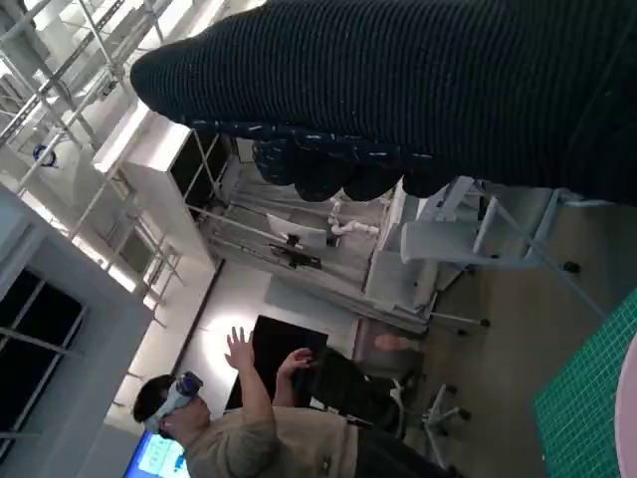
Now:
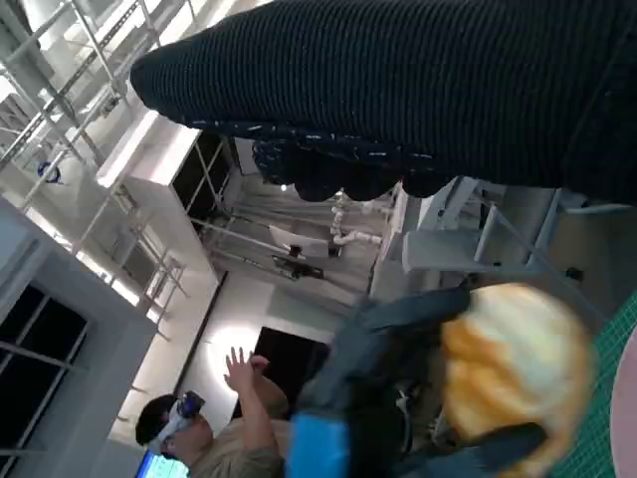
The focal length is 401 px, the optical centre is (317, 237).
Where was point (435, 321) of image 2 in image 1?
moved
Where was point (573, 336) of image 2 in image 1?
moved
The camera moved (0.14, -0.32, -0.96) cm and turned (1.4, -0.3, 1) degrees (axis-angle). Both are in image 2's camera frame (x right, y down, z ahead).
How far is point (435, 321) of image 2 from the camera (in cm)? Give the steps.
Match in image 1: it moved, so can't triangulate
Estimated depth ≈ 18.5 cm
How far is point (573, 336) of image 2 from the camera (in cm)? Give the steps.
Match in image 1: it moved, so can't triangulate
Estimated depth ≈ 17.0 cm
